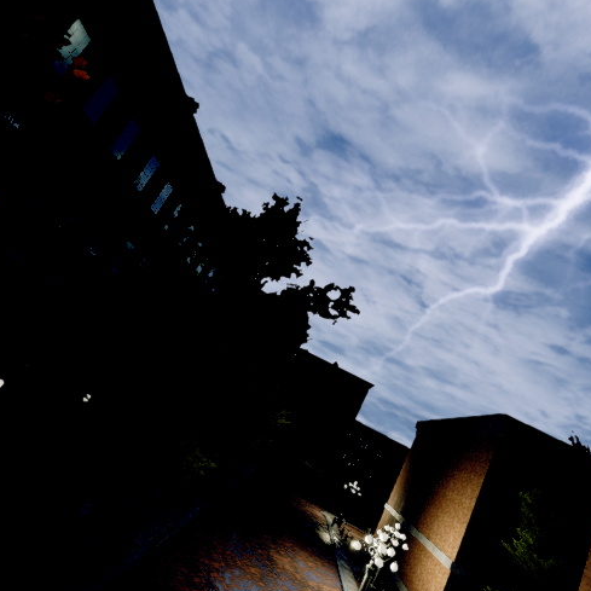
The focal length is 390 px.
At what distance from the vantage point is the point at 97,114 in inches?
450

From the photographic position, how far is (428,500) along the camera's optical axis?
22.6 metres

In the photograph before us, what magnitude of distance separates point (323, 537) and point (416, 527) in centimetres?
642

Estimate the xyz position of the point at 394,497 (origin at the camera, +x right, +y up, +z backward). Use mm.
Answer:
(7484, -15520, -29100)

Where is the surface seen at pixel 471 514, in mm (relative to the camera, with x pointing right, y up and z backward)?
(7877, -9906, -17278)

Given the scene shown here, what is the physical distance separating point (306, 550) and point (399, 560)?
20.4 feet

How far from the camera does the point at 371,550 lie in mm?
12122

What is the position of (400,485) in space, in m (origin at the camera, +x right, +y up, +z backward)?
(7.93, -14.59, -29.14)

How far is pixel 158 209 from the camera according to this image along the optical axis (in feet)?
53.2

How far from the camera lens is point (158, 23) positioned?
11.2m

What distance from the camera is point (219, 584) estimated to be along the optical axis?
11808mm

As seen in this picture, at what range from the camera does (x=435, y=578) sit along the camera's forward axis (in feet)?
57.1

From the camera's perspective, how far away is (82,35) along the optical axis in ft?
33.0

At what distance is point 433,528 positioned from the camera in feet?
66.2
